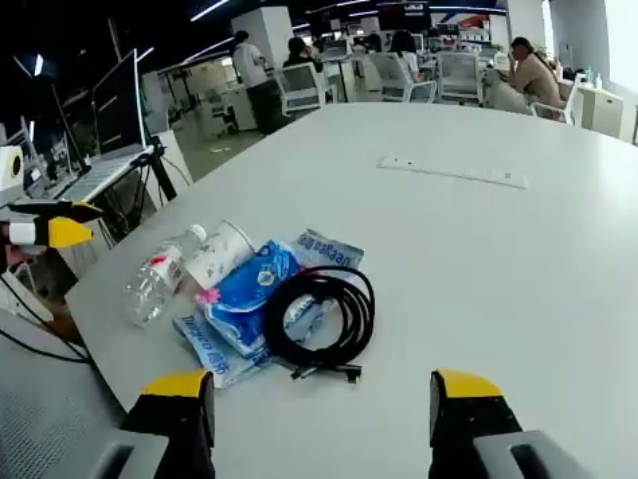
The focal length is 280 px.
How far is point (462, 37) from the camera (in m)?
3.818
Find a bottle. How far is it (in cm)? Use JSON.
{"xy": [156, 281], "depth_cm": 32.8}
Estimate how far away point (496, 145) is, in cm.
53.0
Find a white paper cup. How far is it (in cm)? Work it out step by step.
Pixel: (227, 248)
Endpoints: (204, 242), (232, 270)
Size in pixels = √((232 - 204)² + (270 - 242)²) = 40 px
Actual size ≈ 4.8 cm
Depth = focal length · actual size / size in pixels = 280 · 4.8 / 40 = 33.6 cm
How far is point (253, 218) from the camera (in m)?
0.472
